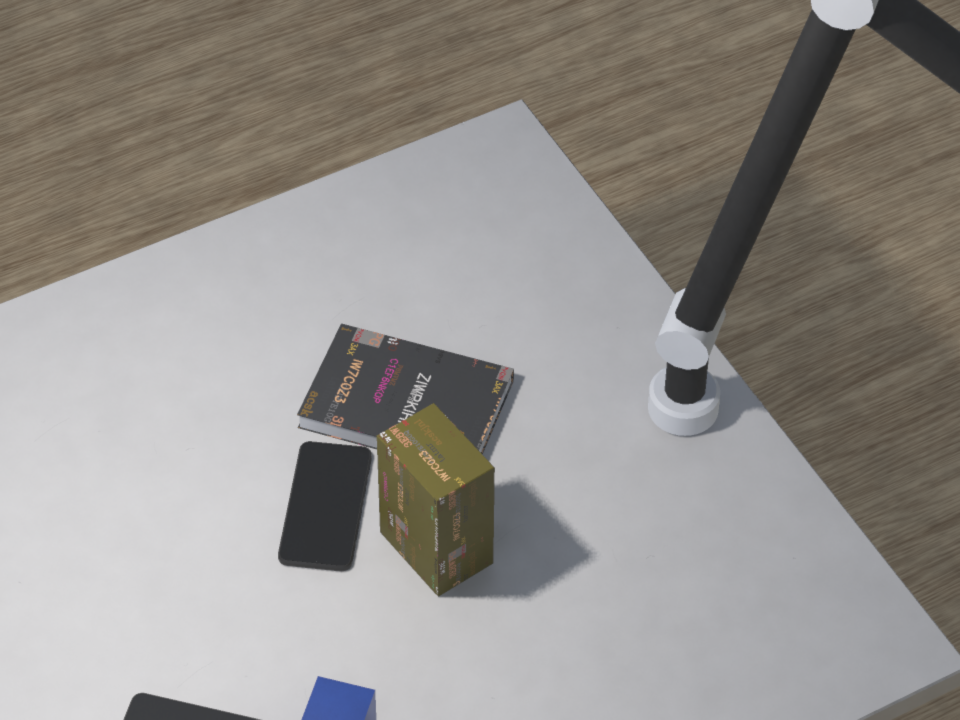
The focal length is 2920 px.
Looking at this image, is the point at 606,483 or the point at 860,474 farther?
the point at 860,474

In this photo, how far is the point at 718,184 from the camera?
13.332 ft

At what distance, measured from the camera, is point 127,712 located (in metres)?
2.688

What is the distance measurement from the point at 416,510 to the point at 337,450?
0.191 meters

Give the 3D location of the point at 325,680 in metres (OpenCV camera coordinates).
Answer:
(-0.140, 0.291, 2.656)

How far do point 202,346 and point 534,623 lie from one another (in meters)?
0.477

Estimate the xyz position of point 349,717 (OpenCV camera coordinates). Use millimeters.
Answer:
(-117, 322, 2631)

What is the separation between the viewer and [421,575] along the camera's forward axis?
2.792 meters

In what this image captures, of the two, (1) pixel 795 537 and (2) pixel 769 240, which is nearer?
(1) pixel 795 537

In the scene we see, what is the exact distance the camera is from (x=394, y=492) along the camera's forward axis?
274.6cm

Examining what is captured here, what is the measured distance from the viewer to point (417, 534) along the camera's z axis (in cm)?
274.8

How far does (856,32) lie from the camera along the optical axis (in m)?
4.259

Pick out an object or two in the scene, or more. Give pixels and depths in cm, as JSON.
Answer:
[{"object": "box", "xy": [436, 499], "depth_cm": 266.7}, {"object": "phone", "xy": [325, 506], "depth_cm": 284.1}]

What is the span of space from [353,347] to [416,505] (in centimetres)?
28.9

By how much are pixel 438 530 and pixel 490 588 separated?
117mm

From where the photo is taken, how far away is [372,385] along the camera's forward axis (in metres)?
2.921

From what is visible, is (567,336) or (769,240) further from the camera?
(769,240)

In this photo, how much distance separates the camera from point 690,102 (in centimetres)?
416.6
